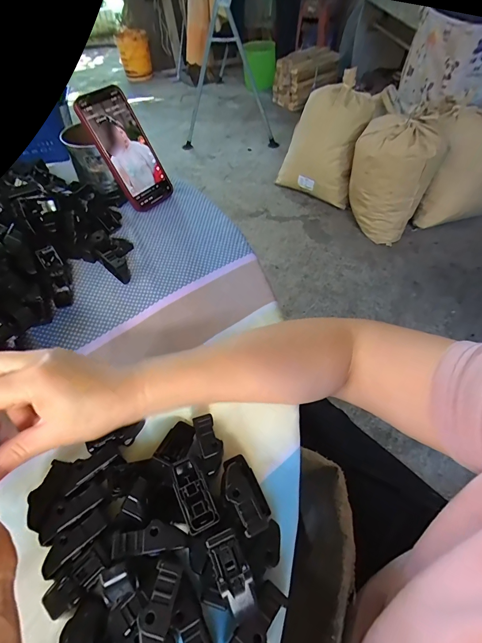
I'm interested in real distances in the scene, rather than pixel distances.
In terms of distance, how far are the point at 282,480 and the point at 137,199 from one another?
0.44 meters

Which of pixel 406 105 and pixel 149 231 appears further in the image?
pixel 406 105

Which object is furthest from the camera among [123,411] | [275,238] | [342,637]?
[275,238]

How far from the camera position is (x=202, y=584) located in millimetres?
242

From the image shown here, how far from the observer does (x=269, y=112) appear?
2.47 metres

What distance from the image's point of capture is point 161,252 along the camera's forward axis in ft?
1.55

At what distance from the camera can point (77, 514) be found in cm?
25.1

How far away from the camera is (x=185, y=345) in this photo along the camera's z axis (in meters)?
0.37

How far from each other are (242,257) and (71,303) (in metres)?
0.22

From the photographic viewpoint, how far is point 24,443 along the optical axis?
9.42 inches

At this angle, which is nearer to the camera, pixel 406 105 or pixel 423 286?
pixel 423 286

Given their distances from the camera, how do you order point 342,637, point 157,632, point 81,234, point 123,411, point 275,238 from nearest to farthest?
point 157,632, point 123,411, point 342,637, point 81,234, point 275,238

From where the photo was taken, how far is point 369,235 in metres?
1.74

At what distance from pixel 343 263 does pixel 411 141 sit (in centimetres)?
55.5

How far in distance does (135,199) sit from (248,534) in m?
0.47

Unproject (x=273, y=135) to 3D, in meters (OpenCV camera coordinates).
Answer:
(0.236, -1.335, 2.453)

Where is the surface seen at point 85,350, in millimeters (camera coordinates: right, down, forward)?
(-168, 31, 369)

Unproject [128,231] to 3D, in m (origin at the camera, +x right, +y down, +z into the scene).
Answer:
(-0.164, -0.130, 0.497)

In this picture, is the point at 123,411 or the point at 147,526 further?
the point at 123,411

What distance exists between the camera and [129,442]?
0.984 ft

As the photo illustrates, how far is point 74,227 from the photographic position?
0.45m

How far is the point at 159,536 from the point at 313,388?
6.63 inches

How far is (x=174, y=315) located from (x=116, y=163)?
26.9 cm
